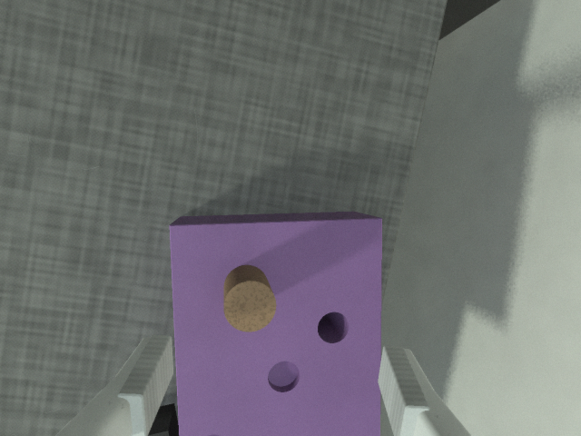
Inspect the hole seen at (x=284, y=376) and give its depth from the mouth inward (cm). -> about 0.7 centimeters
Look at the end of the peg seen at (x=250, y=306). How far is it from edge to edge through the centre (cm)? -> about 2.5 centimeters
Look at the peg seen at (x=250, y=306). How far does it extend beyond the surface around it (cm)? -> about 3.5 centimeters
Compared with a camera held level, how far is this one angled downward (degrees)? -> about 79 degrees
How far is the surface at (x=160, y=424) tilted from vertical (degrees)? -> about 0 degrees
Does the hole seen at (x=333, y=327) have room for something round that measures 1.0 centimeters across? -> yes
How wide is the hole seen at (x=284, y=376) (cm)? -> about 1.9 centimeters
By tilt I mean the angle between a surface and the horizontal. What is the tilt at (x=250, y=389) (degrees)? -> about 0 degrees
